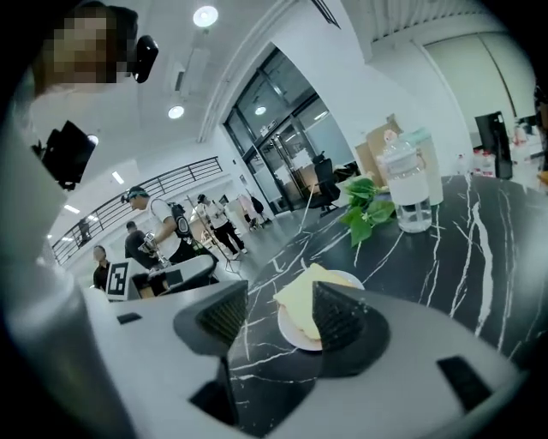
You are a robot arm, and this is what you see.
> From the camera, how far is the bread at <301, 297>? (in meters) Digits only.
0.23
> how about the spot at <222, 160>, is it farther than 8.1 meters from the camera
No
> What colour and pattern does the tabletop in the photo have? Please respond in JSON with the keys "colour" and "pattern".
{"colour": "black", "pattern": "white marble-like veins"}
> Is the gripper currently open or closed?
Open
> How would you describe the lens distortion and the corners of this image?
Wide-angle distortion with dark corners
> Measure how far the bread at <301, 297> and the spot at <243, 231> are from each other. (in meters) Digits only.
4.97
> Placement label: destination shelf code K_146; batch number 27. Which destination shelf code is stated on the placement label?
The destination shelf code is K_146.
> I'm checking: the spot at <314, 141> further than 2 meters from the camera?
Yes
